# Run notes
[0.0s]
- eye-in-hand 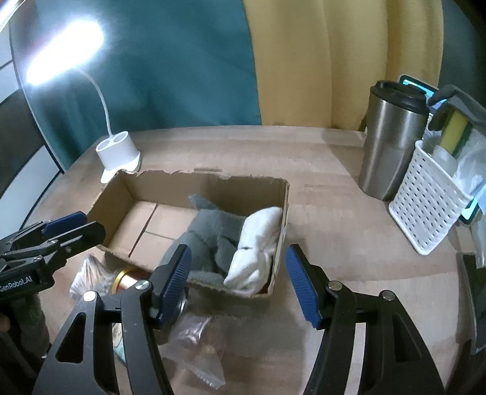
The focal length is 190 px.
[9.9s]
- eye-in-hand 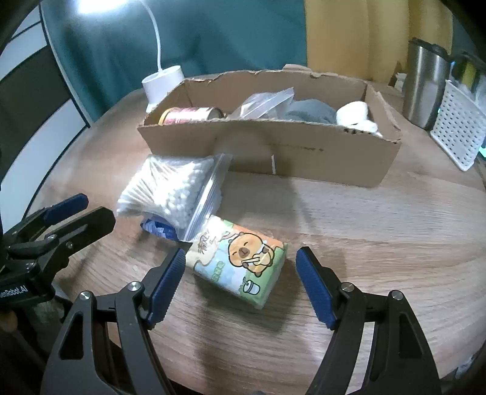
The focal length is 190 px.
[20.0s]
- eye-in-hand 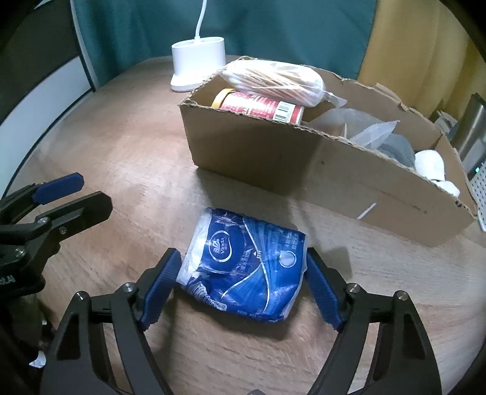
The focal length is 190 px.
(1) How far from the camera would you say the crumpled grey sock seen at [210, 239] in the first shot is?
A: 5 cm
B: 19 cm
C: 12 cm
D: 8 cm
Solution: B
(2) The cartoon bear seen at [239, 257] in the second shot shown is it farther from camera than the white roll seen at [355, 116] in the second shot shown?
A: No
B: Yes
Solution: A
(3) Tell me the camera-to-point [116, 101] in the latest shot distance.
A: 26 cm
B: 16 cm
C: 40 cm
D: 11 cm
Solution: A
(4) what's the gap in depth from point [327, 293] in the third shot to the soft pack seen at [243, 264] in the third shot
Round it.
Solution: 3 cm
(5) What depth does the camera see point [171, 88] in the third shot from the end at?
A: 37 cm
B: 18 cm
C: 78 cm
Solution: A
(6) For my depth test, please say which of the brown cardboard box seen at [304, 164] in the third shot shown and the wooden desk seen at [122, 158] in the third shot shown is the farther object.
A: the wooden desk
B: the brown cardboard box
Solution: A
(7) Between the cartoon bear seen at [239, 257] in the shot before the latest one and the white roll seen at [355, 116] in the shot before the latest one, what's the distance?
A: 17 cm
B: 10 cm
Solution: A
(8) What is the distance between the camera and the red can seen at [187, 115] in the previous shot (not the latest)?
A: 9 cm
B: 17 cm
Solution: B
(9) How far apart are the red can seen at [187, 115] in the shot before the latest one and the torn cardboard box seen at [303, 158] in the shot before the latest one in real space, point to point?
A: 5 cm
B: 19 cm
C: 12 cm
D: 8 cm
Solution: C
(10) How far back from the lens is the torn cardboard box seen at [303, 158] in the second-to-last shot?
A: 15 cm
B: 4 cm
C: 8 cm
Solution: A
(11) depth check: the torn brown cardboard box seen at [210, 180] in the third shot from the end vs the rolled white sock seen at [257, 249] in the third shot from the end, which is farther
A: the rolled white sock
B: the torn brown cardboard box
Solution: B
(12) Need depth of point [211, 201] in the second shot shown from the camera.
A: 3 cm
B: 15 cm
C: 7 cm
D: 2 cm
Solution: B
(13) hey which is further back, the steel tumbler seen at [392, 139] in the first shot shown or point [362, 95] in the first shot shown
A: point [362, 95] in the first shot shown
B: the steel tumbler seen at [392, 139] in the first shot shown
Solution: A
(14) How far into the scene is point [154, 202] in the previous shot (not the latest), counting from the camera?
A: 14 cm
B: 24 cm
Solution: A
